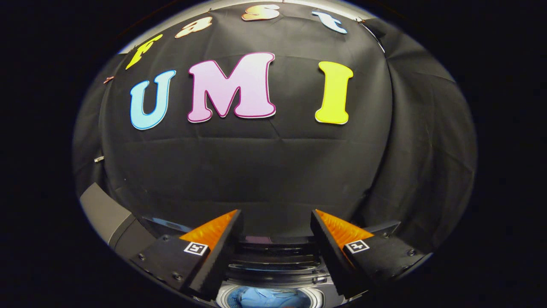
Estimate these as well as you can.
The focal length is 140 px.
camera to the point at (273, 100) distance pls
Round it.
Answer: That's 49 centimetres.
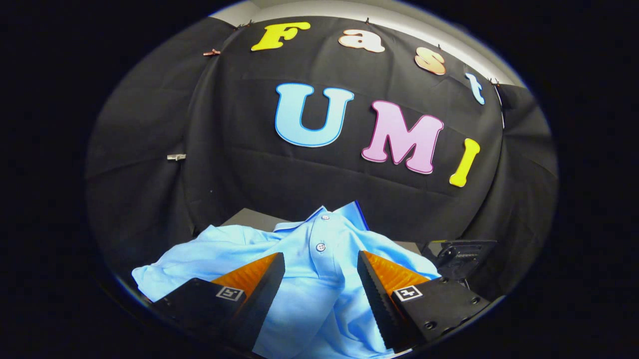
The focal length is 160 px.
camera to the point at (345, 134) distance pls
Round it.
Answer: That's 65 centimetres.
